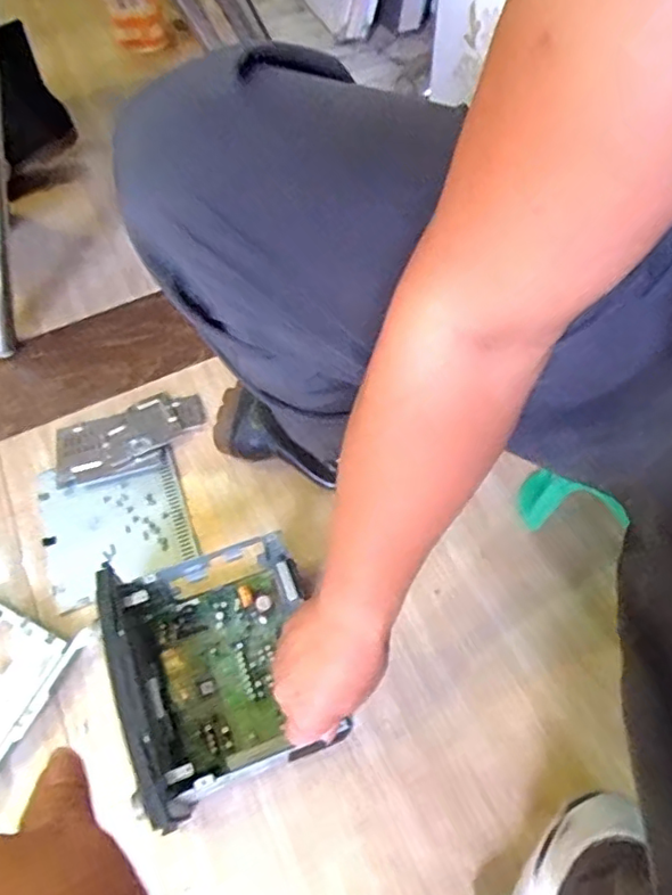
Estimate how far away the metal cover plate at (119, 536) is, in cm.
72.6
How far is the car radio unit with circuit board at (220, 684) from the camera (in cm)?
57.8
